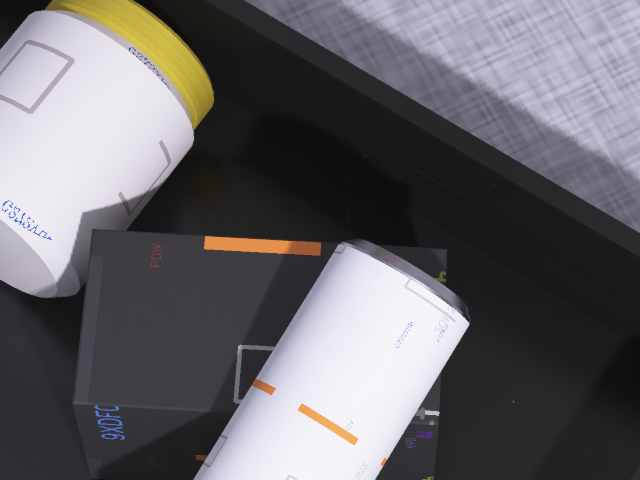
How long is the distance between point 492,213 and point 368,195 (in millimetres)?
65

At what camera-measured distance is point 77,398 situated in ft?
2.975

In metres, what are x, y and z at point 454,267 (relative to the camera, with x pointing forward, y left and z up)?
(1.013, -0.053, -0.011)

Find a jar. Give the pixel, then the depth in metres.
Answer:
(87, 132), 0.954 metres

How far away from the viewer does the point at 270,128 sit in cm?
104.0

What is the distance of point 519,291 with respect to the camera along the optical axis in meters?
1.009

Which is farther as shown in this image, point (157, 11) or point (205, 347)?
point (157, 11)

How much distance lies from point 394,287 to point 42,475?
0.184 m

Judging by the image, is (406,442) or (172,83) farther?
(172,83)

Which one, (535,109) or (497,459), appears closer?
(497,459)

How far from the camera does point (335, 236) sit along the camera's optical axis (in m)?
1.019

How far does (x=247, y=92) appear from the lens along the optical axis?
1.028 m

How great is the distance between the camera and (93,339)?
91.6 cm

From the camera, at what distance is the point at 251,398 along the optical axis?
87.9 centimetres

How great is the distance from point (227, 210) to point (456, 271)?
94 millimetres

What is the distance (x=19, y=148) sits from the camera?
3.105 ft

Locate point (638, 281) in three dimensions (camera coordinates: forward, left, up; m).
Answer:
(0.953, -0.117, -0.015)

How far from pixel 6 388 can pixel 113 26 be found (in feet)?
0.477
